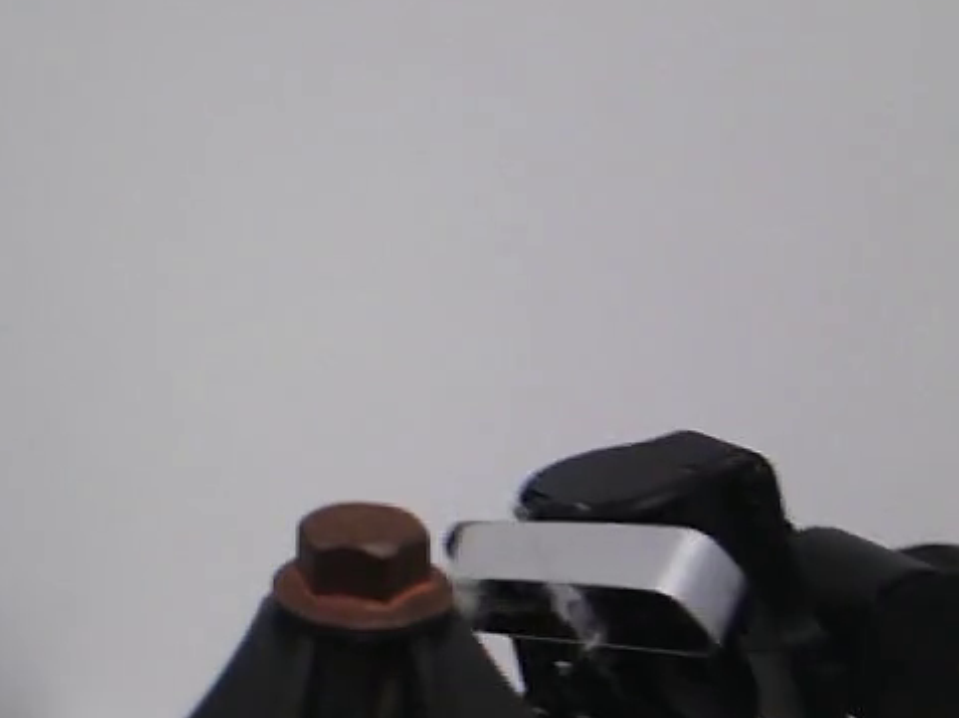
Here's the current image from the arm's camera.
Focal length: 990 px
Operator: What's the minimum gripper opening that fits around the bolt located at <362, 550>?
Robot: I'd say 0.013 meters.
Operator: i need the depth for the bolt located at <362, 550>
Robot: The depth is 0.098 meters.
